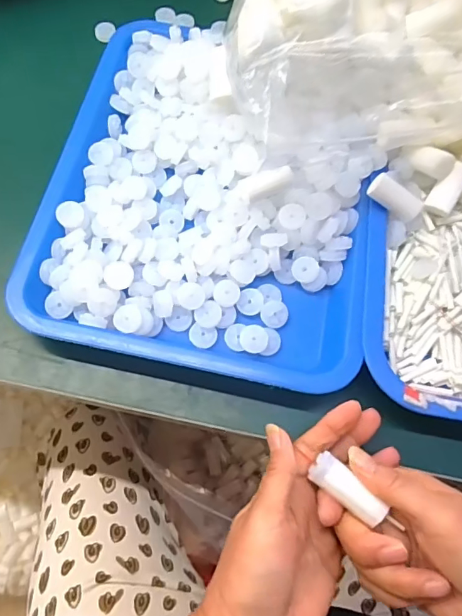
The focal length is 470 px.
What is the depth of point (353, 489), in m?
0.281
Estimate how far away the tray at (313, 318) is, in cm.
39.9
